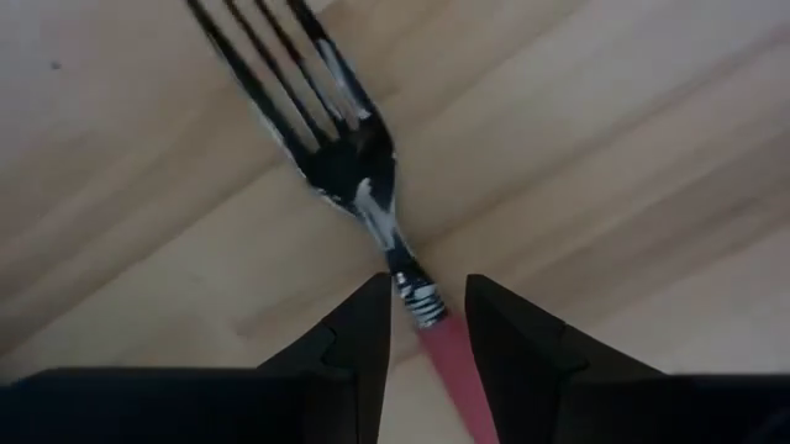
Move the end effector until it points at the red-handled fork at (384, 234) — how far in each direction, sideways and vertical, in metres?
0.014 m to the left, then 0.015 m up

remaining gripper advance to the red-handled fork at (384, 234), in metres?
0.006 m

